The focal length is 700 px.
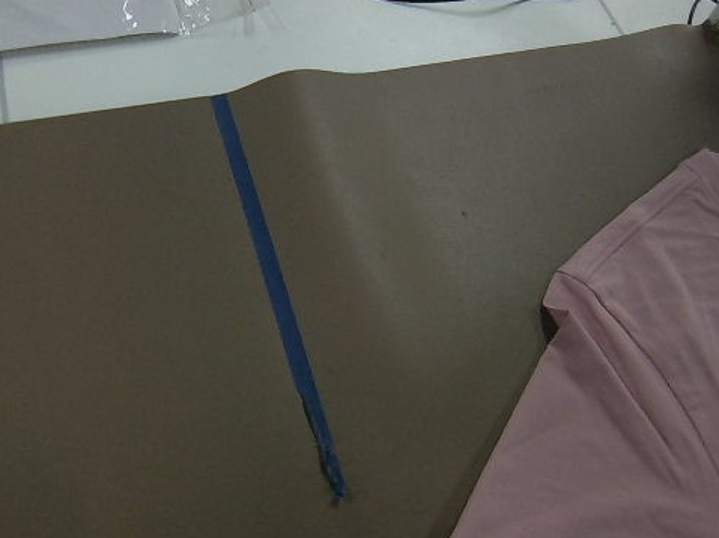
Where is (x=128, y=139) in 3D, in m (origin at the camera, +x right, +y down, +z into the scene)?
(-0.134, -0.075, 0.406)

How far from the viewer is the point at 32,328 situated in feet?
1.122

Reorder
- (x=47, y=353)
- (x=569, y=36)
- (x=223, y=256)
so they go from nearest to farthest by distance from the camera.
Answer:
(x=47, y=353), (x=223, y=256), (x=569, y=36)

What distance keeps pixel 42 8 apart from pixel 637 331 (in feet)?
1.702

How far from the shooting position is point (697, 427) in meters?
0.371

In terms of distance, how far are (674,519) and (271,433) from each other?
0.204 m

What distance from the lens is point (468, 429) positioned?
1.156ft

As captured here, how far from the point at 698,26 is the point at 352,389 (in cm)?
39.5

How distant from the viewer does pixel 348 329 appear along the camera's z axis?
14.49 inches

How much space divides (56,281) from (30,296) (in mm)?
14

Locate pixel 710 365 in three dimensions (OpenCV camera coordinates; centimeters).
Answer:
(19.6, 5.4, 39.2)

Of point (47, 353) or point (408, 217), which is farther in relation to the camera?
point (408, 217)

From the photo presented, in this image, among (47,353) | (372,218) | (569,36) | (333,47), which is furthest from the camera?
(569,36)

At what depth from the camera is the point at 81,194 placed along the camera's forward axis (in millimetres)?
384

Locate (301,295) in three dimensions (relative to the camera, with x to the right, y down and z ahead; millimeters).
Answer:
(-31, 14, 374)

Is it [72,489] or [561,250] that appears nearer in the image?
[72,489]

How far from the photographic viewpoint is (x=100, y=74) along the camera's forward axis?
0.558m

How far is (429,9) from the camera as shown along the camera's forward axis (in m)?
0.659

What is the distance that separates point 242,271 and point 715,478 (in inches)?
10.58

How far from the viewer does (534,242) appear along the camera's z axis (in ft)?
1.365

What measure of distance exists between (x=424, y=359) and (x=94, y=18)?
41.9 centimetres

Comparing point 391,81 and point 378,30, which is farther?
point 378,30

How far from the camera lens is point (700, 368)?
390 mm
